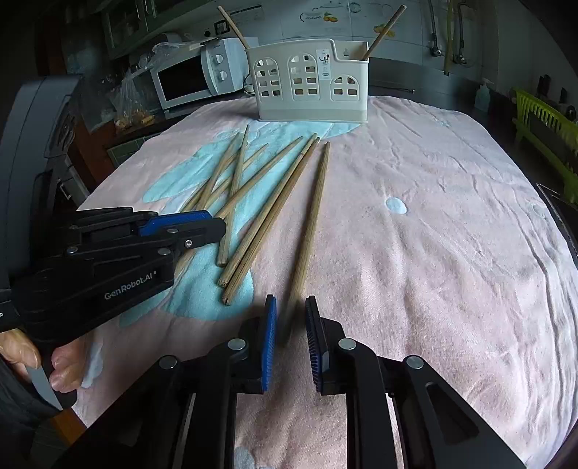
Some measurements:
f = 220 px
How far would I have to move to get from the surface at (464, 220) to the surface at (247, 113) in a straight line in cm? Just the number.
43.8

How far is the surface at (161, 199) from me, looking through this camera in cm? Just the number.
23.6

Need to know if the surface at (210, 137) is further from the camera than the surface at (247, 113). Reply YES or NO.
NO.

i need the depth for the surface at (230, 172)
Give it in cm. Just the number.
24.7

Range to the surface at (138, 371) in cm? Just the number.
10.2

